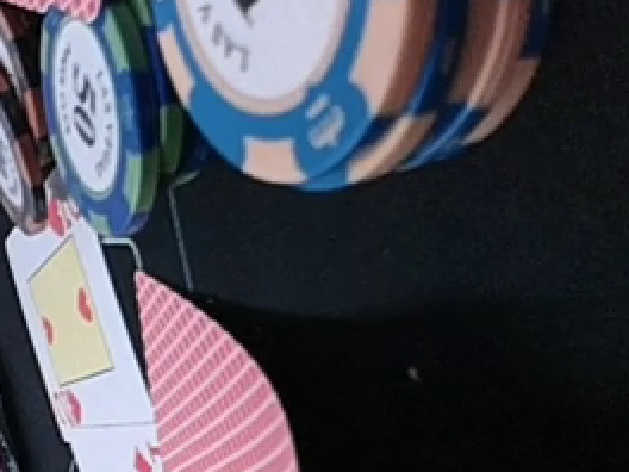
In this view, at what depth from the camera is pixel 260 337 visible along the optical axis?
11.4cm

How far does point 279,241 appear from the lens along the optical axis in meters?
0.104

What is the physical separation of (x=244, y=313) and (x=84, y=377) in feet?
0.311

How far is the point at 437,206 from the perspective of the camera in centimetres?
7.9

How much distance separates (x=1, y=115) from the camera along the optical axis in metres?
0.154

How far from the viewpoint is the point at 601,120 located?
0.061m

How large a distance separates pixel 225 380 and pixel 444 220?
4.8 centimetres

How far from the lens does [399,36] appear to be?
2.10 inches

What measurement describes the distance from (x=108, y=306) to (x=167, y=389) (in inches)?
1.39

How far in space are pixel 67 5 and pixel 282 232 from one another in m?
0.045

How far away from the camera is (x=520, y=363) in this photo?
74mm

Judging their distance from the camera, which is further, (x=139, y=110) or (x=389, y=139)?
(x=139, y=110)

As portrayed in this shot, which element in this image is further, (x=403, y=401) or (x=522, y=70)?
(x=403, y=401)

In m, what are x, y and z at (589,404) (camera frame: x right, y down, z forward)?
(0.024, 0.015, 0.068)

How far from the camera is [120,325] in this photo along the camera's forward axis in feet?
0.536

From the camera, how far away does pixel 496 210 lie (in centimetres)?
7.2

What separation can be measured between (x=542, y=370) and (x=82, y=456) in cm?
17.6

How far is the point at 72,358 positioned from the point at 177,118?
0.115m

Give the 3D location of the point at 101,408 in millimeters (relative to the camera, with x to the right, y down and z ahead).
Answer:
(-51, 42, 189)

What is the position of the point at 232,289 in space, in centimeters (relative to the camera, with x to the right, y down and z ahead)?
(-1.2, 0.8, 11.8)
